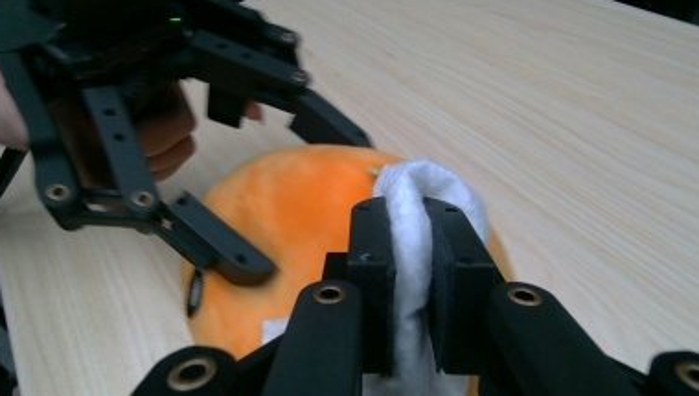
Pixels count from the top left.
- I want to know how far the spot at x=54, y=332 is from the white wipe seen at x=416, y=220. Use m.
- 0.230 meters
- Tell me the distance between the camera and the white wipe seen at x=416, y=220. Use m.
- 0.090 meters
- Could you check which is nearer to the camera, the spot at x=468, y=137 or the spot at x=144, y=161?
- the spot at x=144, y=161
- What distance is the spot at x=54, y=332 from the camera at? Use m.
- 0.221 meters
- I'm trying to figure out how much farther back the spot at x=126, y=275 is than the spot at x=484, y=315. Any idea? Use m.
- 0.172 meters
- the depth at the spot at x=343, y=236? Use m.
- 0.111 meters
